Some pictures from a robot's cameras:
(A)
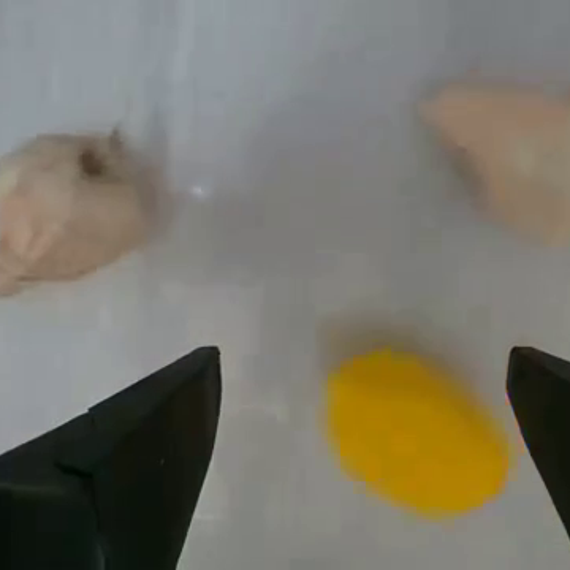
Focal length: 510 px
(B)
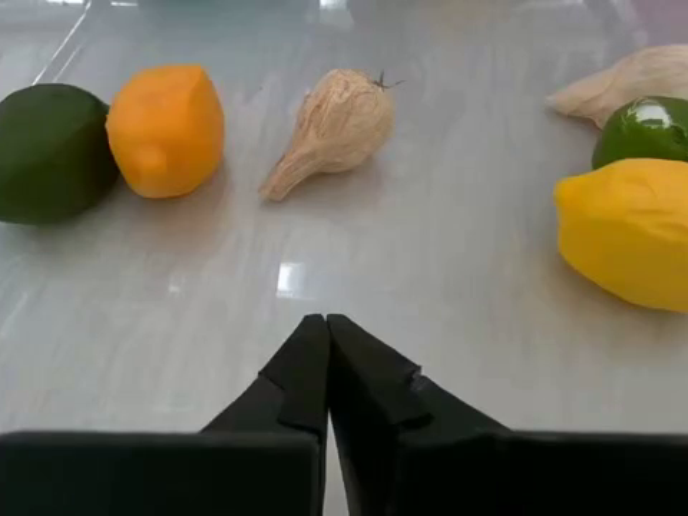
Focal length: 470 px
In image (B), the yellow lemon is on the right.
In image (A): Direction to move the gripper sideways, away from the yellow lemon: left.
